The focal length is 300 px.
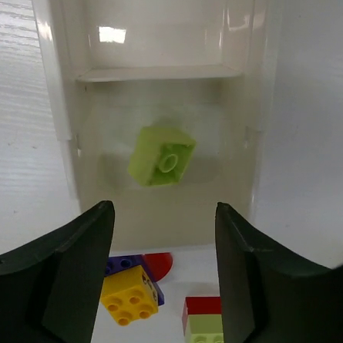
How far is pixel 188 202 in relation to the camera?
206 mm

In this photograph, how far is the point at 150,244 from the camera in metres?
0.17

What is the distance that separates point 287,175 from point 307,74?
0.243ft

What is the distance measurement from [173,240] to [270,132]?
10.2 centimetres

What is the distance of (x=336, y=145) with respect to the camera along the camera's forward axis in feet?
0.73

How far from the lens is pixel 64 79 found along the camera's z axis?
0.14m

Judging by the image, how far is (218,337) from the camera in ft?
0.81

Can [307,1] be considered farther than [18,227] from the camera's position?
No

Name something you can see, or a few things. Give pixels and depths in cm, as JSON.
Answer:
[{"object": "narrow white tray", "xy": [57, 103], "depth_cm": 13.4}, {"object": "divider", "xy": [157, 74], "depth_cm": 16.6}, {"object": "lime green brick", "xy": [162, 154], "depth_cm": 18.7}]

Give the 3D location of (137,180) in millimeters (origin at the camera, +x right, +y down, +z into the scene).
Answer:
(-22, 6, 197)

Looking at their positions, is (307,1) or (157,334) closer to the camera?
(307,1)

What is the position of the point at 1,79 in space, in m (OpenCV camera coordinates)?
(-0.104, -0.056, 0.183)

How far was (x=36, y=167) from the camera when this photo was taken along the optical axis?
209 millimetres

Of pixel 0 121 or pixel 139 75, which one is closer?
pixel 139 75

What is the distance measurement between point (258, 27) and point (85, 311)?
14.0cm

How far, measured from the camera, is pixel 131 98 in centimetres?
19.2

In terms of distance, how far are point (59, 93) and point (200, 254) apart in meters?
0.18

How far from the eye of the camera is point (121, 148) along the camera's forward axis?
8.09 inches
